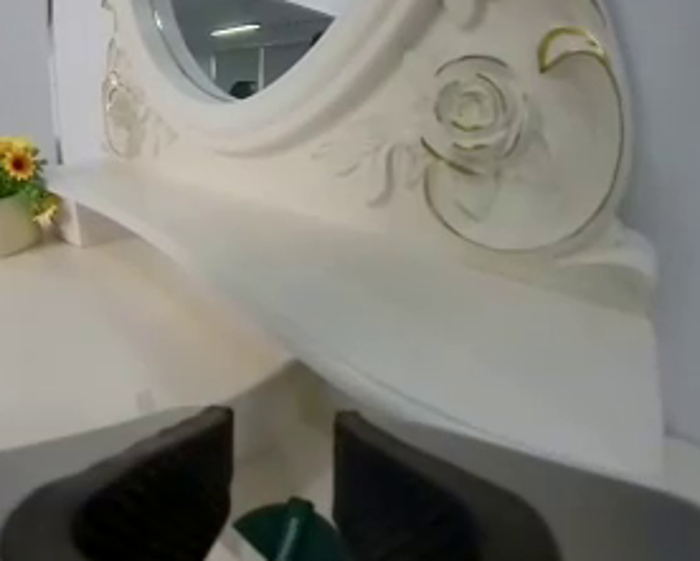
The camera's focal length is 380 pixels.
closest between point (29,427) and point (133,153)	point (29,427)
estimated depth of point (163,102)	0.381 m
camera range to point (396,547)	0.083 m
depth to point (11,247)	0.381 m
